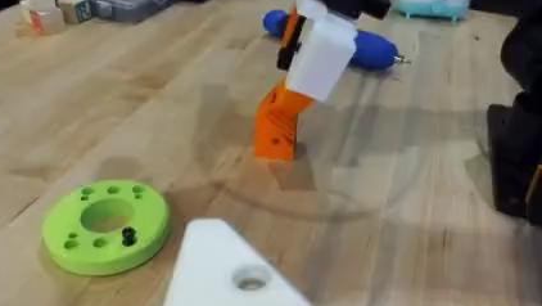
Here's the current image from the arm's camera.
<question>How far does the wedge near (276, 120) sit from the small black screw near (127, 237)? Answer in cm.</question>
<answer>about 17.0cm</answer>
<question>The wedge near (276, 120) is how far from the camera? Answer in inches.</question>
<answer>about 17.3in</answer>
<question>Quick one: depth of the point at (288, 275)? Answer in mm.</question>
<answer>about 348mm</answer>
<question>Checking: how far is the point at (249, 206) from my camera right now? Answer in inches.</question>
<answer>about 16.0in</answer>
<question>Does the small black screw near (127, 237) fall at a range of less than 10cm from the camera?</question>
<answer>no</answer>
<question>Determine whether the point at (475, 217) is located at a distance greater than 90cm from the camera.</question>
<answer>no</answer>
